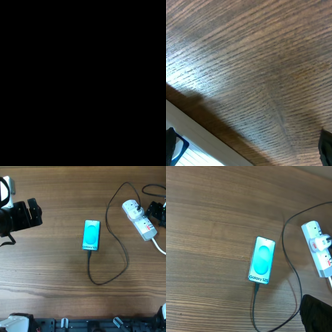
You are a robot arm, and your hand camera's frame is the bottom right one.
Question: is the socket @ (318,249) closer than 0.9 m to the camera
True or false?
Answer: True

Question: is the spot at pixel (183,293) closer than 0.22 m to the camera
True or false?
Answer: False

Question: is the charger @ (292,267) closer than 0.87 m to the camera
True or false?
Answer: True

